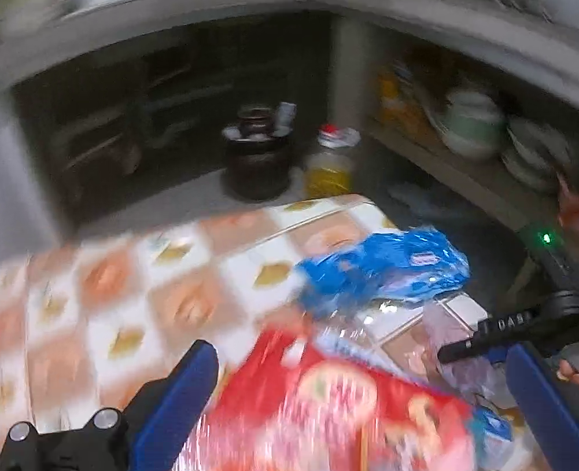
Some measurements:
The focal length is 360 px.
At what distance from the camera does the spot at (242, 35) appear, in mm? Approximately 1176 millimetres.
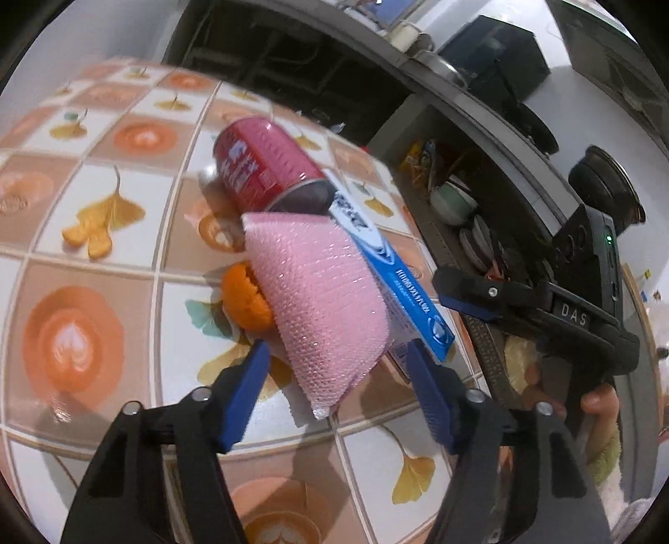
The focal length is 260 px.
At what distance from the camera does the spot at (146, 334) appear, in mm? Approximately 104 millimetres.
